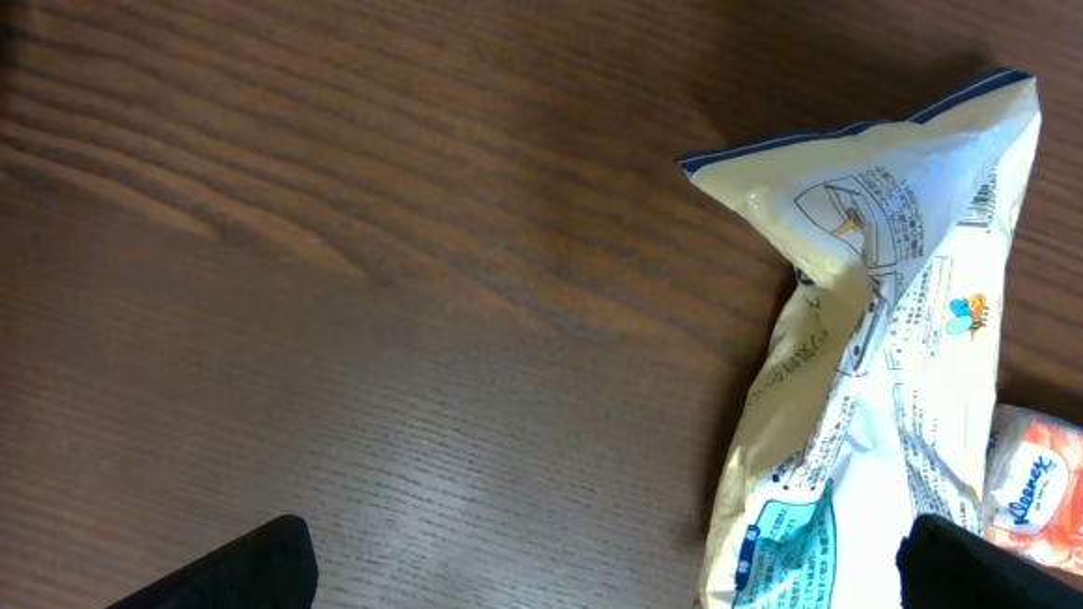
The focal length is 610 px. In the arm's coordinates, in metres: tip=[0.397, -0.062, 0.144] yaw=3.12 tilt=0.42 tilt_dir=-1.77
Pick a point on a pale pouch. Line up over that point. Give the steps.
Pale pouch: pixel (882, 202)
Spot straight below the gripper: (570, 404)
Offset right in the image ≈ 0.084 m
Offset up in the image ≈ 0.069 m
Image right, in the arm's axes = (cos(yaw), sin(yaw)) = (cos(3.12), sin(3.12)) = (-1.000, 0.022)
Image up, in the arm's axes = (-sin(yaw), cos(yaw)) = (-0.022, -1.000)
Move = offset right · image right + offset up · image up = 0.084 · (-1.000, 0.022) + 0.069 · (-0.022, -1.000) = (-0.086, -0.067) m
New position = tip + move = (0.397, -0.062) + (-0.086, -0.067) = (0.311, -0.129) m
Distance to move = √((-0.086)² + (-0.067)²) = 0.109 m
Already lined up (within 0.02 m)? 0.109 ≥ 0.02, so no
